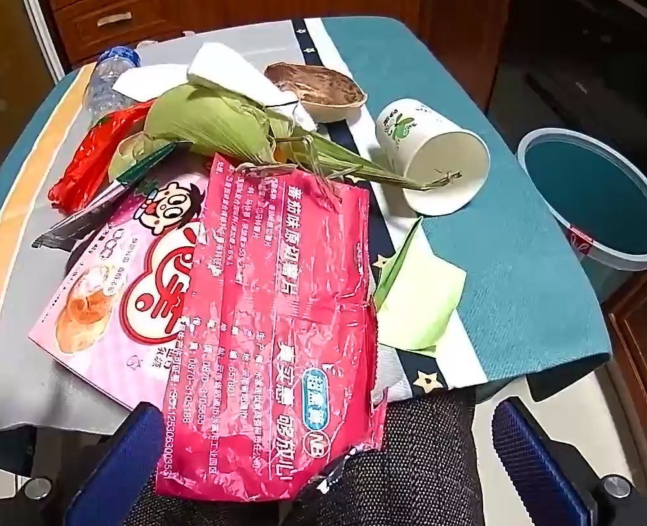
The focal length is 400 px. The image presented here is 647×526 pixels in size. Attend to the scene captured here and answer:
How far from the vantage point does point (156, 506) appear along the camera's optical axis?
7.51 inches

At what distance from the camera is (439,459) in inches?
7.68

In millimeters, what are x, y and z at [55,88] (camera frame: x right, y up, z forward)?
(-441, 299, 502)

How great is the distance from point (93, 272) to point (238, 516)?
18.7 centimetres

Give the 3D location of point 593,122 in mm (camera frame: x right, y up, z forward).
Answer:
(506, 278, 591)

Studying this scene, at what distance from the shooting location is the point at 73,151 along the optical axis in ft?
1.23

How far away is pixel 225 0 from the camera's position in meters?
1.04

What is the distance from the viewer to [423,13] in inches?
45.75

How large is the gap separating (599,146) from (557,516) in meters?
0.56

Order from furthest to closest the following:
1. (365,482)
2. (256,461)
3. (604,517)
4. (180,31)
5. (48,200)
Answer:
(180,31) → (48,200) → (365,482) → (256,461) → (604,517)

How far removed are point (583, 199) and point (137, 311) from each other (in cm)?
59.9

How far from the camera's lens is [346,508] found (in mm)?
187

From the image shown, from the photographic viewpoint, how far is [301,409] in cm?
18.8

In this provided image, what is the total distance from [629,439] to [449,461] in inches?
28.94

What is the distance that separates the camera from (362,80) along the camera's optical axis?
41.8cm

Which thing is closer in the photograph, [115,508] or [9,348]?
[115,508]

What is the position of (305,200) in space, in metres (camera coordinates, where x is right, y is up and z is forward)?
(-0.011, 0.039, 0.243)

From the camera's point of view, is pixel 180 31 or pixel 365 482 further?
pixel 180 31

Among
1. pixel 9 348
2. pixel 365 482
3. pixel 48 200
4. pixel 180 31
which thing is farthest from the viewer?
pixel 180 31

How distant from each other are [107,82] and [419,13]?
1.22 metres

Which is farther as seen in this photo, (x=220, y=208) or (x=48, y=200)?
(x=48, y=200)

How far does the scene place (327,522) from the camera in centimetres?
18.8

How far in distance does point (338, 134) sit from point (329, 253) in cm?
16.4
